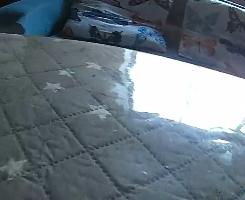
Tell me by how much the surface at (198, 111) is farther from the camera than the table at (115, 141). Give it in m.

0.08 m

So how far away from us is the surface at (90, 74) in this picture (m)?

0.38 m

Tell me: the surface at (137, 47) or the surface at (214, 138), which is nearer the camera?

the surface at (214, 138)

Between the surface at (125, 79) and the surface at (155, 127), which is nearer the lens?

the surface at (155, 127)

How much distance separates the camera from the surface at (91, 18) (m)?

1.57 m

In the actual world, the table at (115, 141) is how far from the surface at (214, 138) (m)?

0.12 m

